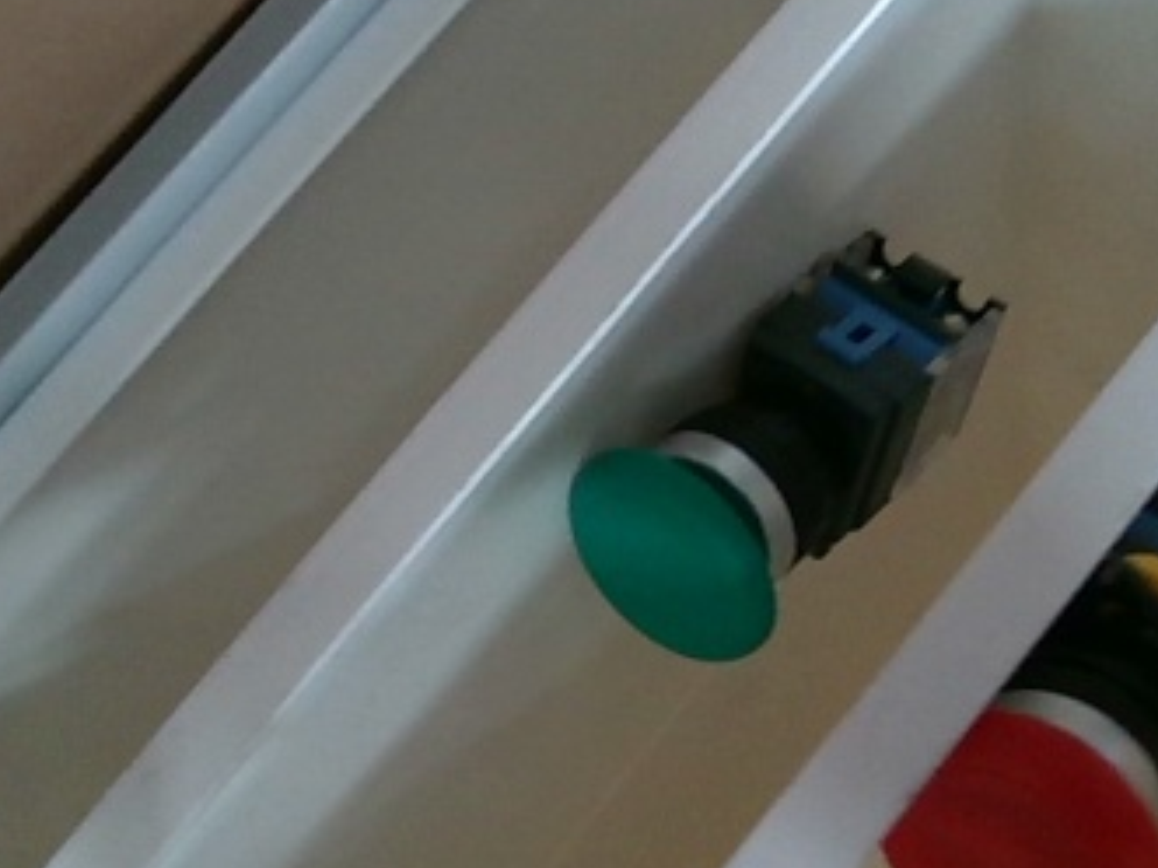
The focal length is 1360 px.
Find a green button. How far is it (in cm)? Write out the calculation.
Location: (673, 551)
Opposite edges: (586, 462), (764, 641)
Size in the image = √((764 − 586)² + (641 − 462)²) = 252 px
Real size ≈ 3.7 cm
Depth = focal length × real size ÷ size in the image = 1360 × 3.7 ÷ 252 = 20.0 cm
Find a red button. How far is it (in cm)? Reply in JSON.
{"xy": [1030, 834], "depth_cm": 17.3}
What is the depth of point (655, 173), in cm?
18.3
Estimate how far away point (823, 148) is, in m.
0.193
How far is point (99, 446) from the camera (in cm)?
20.7
